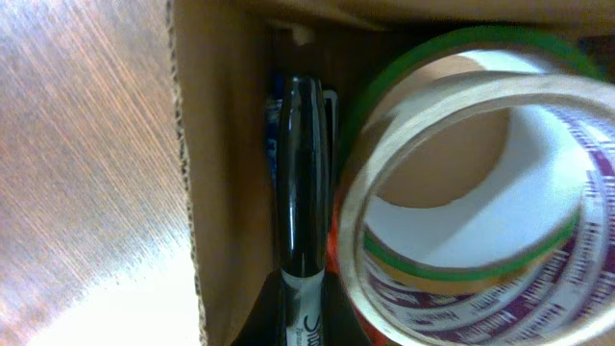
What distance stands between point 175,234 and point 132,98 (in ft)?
0.257

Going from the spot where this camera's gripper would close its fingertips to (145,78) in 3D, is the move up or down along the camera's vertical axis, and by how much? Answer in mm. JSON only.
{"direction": "up", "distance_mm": 80}

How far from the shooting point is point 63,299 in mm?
205

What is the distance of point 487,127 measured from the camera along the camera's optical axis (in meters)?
0.146

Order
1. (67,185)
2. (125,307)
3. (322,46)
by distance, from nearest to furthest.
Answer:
(322,46)
(67,185)
(125,307)

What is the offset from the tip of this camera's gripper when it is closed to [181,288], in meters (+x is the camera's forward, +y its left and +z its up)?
(0.099, 0.077, -0.038)

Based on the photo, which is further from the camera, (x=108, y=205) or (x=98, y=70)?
(x=108, y=205)

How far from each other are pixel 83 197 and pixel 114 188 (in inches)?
0.84

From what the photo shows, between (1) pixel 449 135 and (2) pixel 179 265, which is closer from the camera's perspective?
(1) pixel 449 135

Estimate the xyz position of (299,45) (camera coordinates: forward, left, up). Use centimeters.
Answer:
(14.2, 0.2, 5.8)

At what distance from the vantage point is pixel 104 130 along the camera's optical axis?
0.526 feet

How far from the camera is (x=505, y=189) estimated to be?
15.8cm

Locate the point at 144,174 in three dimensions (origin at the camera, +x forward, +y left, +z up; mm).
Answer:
(168, 87, -1)

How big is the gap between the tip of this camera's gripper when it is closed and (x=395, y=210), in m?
0.085

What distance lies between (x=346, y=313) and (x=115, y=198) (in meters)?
0.158

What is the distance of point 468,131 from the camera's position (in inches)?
5.79

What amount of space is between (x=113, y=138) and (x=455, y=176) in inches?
6.95

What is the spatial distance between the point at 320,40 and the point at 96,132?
0.124 meters

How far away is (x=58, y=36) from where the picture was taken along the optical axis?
14.5 cm

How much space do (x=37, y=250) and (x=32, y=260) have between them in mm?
10

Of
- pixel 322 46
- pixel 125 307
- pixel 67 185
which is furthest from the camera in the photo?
pixel 125 307

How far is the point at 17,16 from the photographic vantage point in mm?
144

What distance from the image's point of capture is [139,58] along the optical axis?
147mm

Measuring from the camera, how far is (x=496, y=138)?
14.8 centimetres

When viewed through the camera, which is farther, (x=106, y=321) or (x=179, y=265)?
(x=106, y=321)

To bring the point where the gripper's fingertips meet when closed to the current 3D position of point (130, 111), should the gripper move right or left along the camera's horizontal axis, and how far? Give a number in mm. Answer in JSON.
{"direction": "left", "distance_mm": 88}

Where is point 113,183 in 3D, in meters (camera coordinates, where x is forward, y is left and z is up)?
(0.171, 0.105, -0.006)
